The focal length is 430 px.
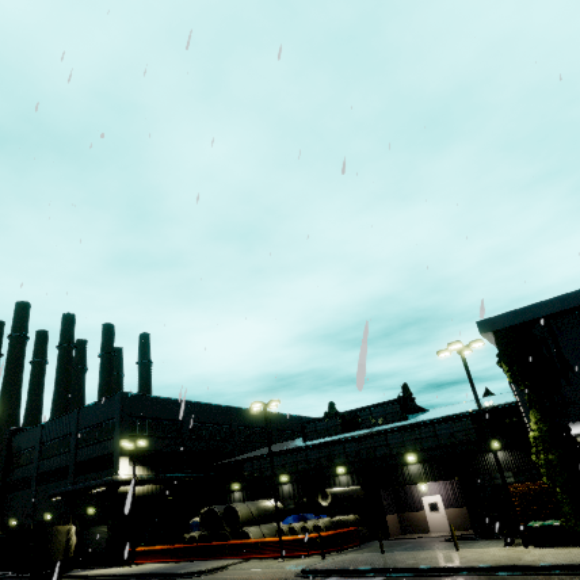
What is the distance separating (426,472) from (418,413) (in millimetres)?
7836

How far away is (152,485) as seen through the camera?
4073cm

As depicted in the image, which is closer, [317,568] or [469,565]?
[469,565]

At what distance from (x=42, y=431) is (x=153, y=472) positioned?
17511 millimetres

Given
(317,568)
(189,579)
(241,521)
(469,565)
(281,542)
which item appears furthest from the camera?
(241,521)

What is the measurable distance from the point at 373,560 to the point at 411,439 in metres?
13.2

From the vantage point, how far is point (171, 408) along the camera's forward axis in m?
46.2

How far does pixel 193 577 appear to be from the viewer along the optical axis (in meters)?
25.0

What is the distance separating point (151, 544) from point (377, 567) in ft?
90.1

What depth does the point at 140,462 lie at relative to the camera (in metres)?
40.6

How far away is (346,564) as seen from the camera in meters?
21.8

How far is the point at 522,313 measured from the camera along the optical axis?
22868 mm

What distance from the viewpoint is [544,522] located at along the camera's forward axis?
2093 cm

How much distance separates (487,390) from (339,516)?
46.3 meters

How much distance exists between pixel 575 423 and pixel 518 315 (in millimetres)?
5555

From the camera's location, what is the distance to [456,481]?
109ft

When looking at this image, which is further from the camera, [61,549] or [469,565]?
[61,549]

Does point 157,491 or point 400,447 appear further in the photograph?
point 157,491

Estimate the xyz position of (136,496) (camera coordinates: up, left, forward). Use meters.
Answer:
(-19.56, 14.51, 38.92)

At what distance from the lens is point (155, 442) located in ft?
141

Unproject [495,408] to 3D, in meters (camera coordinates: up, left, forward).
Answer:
(-8.53, -14.20, 31.46)

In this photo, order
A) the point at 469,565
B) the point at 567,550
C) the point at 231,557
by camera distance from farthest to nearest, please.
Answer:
the point at 231,557, the point at 567,550, the point at 469,565

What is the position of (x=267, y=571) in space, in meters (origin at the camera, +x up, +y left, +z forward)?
(-16.33, 1.39, 24.45)
